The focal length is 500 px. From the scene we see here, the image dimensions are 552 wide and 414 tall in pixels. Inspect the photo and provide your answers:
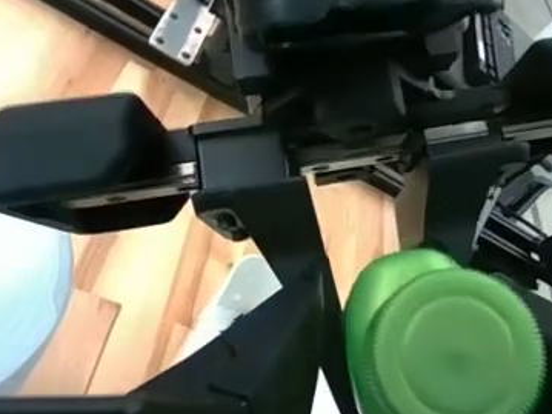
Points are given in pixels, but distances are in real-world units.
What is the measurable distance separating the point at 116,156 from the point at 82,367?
0.303m

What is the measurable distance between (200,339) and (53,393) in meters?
0.108

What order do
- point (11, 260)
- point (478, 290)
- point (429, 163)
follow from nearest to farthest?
point (478, 290) → point (429, 163) → point (11, 260)

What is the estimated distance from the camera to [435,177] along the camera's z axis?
0.123 metres

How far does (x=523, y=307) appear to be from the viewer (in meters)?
0.064

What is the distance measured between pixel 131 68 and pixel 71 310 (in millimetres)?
276

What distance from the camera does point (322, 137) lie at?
0.137 meters

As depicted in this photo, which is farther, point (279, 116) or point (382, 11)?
point (279, 116)

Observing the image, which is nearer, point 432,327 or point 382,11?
point 432,327

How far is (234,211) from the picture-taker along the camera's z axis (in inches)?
4.99

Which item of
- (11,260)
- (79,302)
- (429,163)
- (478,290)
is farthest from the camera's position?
(79,302)

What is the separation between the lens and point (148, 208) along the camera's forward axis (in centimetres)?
16.8

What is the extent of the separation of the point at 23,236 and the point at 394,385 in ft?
0.531

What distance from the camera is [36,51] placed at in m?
0.510

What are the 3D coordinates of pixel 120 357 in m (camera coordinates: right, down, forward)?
(-0.114, 0.113, 0.397)

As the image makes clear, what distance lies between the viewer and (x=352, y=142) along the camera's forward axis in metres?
0.139

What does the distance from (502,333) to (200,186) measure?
85 mm

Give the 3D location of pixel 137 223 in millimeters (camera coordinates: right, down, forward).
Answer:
(-45, 6, 175)

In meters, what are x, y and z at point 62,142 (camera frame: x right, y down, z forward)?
(-0.049, -0.015, 0.125)

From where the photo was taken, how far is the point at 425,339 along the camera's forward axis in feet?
0.213

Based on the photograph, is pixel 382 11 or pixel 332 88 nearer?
pixel 382 11

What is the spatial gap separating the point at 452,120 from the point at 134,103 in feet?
0.276

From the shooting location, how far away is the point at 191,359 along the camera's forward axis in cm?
7.1
